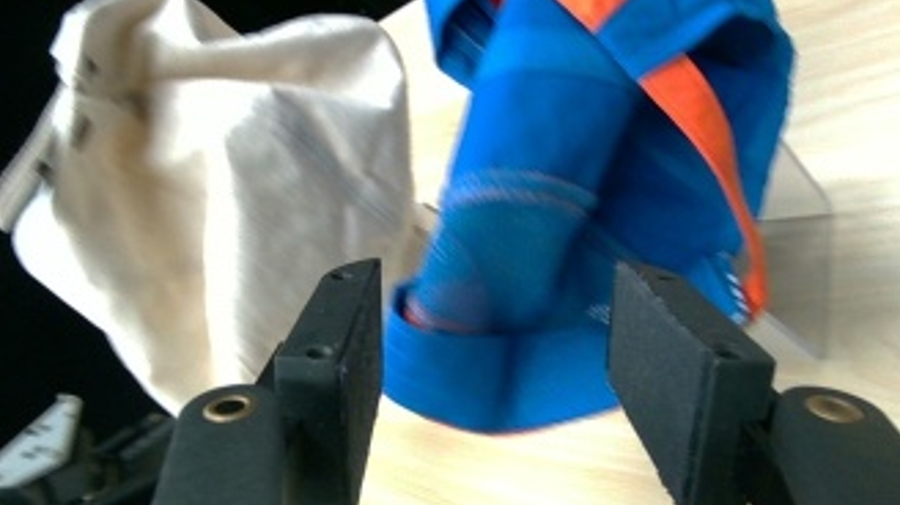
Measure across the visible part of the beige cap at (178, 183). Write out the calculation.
True size ≈ 17.0 cm
Endpoints: (30, 270), (398, 57)
Size in pixels = √((398 − 30)² + (270 − 57)²) = 425 px
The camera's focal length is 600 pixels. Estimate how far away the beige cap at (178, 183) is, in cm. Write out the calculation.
Distance = focal length × true size / size in pixels = 600 × 17.0 / 425 = 24.0 cm
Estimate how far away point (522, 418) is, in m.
0.155
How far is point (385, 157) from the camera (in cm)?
25.9
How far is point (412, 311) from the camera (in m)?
0.162
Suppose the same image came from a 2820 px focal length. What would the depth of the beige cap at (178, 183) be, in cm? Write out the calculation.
Distance = focal length × true size / size in pixels = 2820 × 17.0 / 425 = 112.8 cm
